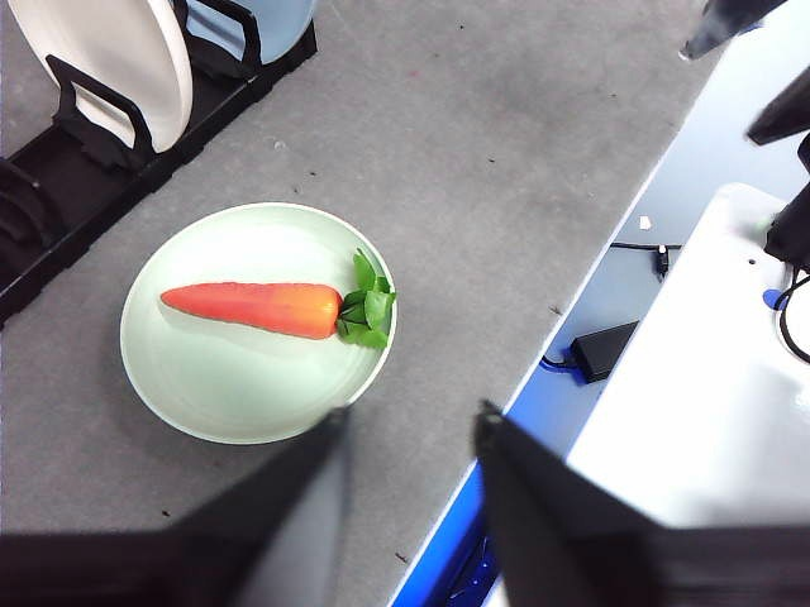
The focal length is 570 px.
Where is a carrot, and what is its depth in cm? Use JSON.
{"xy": [294, 309], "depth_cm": 41.8}
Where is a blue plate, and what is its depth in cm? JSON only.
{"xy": [282, 19], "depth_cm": 53.6}
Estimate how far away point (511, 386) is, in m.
0.433
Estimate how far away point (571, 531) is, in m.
0.078
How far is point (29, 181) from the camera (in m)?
0.414
